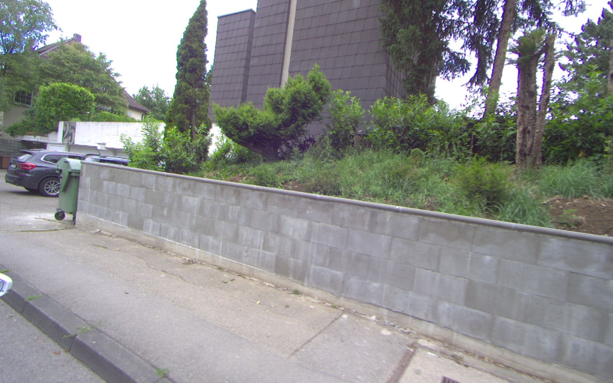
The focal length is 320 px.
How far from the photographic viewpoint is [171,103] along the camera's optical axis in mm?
8504

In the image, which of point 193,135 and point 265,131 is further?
point 193,135

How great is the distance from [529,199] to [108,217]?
714 centimetres

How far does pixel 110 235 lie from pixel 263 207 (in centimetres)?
377

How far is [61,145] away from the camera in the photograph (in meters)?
20.7

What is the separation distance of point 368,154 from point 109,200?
531 centimetres

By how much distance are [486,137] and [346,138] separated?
9.37ft

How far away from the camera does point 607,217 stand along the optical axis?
3.69m

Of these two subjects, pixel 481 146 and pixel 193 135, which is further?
pixel 193 135

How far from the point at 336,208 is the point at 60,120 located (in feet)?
75.3

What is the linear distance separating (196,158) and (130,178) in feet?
6.71

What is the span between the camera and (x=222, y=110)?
7144mm

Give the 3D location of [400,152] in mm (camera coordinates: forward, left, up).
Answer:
(7282, -2137, 1055)

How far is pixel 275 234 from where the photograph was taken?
4133mm

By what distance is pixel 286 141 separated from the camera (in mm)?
7420

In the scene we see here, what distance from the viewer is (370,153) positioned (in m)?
6.78

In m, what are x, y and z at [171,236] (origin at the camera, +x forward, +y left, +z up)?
(5.21, 2.25, -0.57)

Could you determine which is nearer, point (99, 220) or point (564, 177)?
point (564, 177)

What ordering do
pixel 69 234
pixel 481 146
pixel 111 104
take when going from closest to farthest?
pixel 69 234
pixel 481 146
pixel 111 104

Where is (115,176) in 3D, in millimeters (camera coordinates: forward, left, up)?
(6160, 3765, 448)

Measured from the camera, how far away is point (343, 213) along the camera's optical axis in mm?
3660

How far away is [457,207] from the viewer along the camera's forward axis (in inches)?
171

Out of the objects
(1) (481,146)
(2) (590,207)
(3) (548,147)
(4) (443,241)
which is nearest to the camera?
(4) (443,241)
